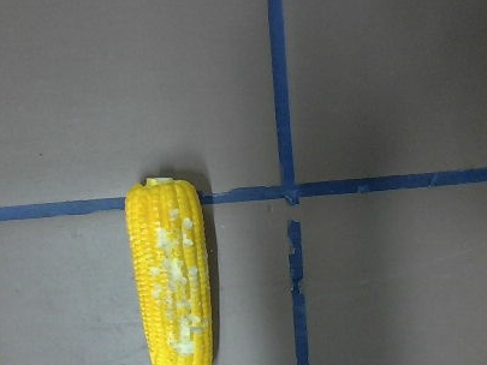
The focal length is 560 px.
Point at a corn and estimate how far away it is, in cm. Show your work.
Position in the image: (165, 225)
Edges: (139, 307), (210, 298)
Apparent size = sqrt((210 - 139)^2 + (307 - 298)^2) = 72 px
True size ≈ 4.8 cm
Depth = focal length * true size / apparent size = 560 * 4.8 / 72 = 37.3 cm
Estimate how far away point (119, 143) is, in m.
0.396
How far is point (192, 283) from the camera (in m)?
0.375
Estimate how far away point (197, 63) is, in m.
0.384
